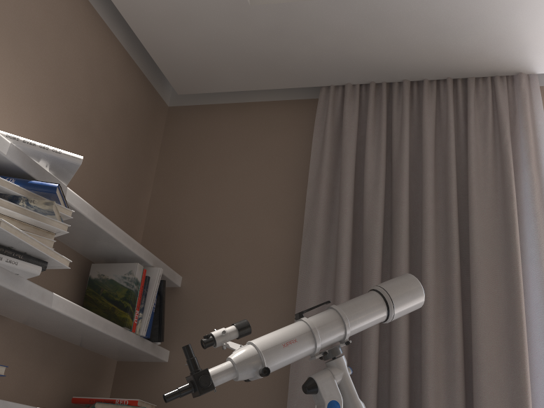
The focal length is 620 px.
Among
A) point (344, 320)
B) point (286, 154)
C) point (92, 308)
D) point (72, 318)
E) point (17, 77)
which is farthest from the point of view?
point (286, 154)

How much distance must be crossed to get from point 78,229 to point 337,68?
1302mm

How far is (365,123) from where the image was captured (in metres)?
2.80

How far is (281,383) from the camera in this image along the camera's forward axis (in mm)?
2446

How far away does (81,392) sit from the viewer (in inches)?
96.5

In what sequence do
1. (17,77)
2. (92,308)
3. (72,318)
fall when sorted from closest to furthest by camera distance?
(72,318) < (17,77) < (92,308)

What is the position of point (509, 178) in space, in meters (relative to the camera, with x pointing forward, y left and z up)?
(2.38, -0.95, 0.10)

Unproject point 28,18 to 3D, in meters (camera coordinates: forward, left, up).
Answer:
(2.25, 0.82, 0.63)

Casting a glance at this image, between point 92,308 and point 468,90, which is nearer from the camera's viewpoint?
point 92,308

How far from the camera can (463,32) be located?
245 centimetres

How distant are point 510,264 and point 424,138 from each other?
2.21 ft

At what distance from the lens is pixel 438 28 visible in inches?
96.6

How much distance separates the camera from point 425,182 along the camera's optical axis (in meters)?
2.49

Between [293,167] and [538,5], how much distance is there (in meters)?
1.24

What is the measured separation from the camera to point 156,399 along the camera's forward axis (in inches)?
101

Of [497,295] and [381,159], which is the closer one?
[497,295]

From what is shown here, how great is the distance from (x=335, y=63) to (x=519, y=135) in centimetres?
86

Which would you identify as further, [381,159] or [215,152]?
[215,152]

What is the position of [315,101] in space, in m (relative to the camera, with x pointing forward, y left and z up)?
(3.00, -0.21, 0.49)

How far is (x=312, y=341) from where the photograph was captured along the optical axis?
1659mm

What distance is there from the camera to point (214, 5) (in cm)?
252

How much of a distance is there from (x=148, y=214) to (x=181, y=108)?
59 cm

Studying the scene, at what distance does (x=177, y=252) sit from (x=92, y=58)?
887 mm
